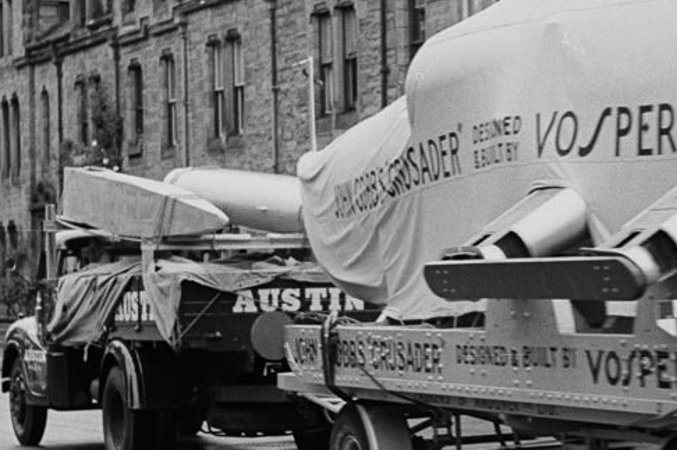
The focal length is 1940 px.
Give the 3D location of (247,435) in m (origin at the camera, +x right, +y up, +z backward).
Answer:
(-0.87, -2.02, -18.75)

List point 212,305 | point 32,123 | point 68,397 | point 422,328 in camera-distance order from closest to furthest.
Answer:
point 422,328 → point 212,305 → point 68,397 → point 32,123

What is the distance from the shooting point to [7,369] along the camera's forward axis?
23.7 metres

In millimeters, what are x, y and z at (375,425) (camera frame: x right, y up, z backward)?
(268, -1446, -13999)

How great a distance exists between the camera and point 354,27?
42.6 meters

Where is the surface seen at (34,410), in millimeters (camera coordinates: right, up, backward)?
(-3543, -2163, -23015)

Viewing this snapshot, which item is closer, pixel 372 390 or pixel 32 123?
pixel 372 390

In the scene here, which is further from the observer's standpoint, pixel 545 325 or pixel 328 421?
pixel 328 421

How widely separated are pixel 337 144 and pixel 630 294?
6.71 meters

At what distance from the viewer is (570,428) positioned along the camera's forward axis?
11718mm

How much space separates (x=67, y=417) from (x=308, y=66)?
1372cm

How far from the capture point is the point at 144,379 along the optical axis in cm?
1909

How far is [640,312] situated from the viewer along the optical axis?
10434 mm

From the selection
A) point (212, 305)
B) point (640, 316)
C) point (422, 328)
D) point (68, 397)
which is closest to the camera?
point (640, 316)

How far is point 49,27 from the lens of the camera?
6250 cm

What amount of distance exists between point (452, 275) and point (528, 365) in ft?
2.33

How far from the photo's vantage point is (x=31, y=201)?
61.8 metres

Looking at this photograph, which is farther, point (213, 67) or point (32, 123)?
point (32, 123)

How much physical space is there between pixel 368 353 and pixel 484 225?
1585 mm

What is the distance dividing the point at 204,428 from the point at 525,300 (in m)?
11.2

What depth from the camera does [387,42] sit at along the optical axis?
134 feet

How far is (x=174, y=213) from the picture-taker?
19805mm

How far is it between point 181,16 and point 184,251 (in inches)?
1251
